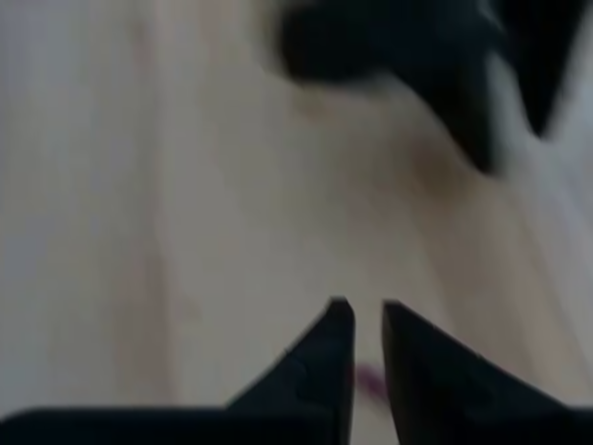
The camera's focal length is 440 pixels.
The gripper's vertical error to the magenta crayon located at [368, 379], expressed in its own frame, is five centimetres down.
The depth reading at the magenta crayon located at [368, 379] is seventeen centimetres.
